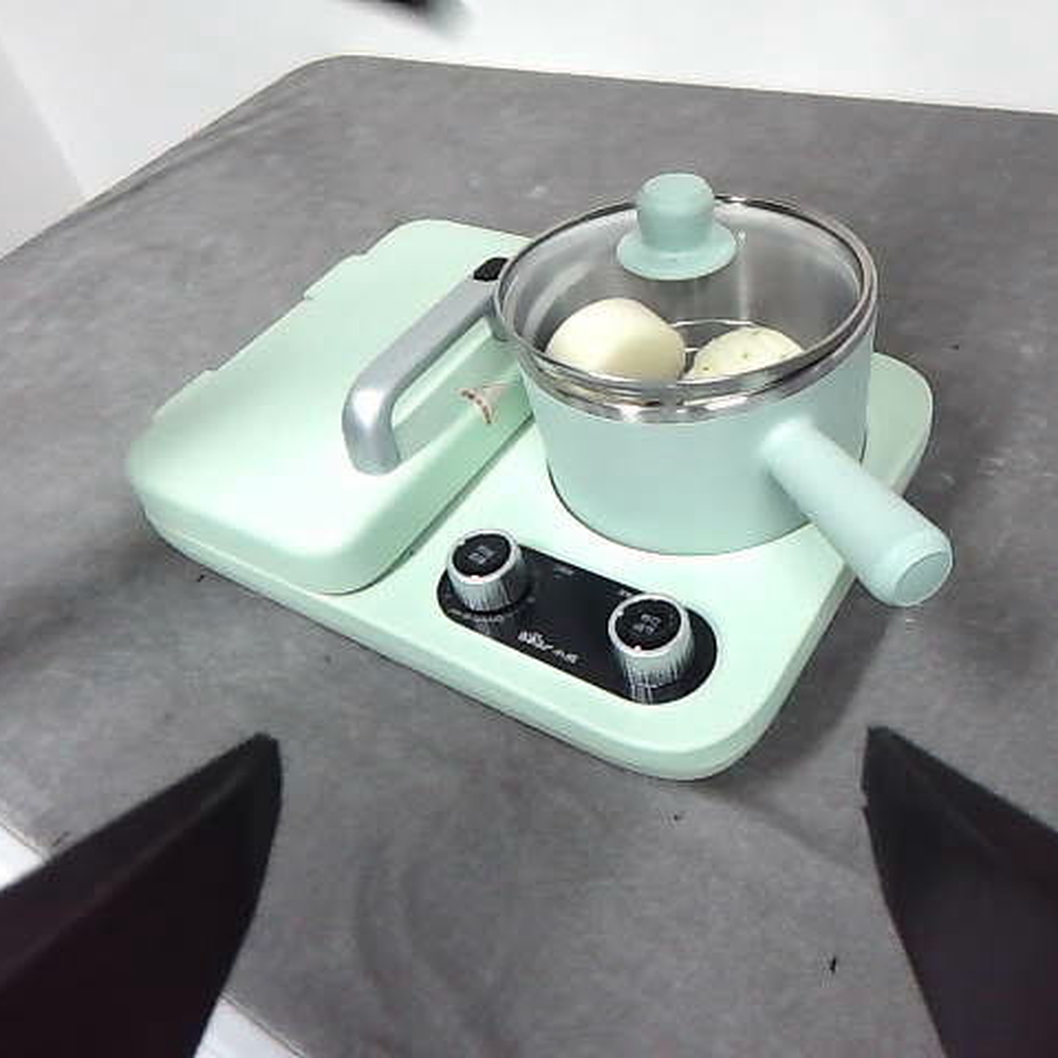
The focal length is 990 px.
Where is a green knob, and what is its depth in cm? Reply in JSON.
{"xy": [677, 241], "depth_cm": 40.2}
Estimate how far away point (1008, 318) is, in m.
0.597
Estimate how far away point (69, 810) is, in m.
0.472
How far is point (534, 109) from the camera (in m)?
0.919
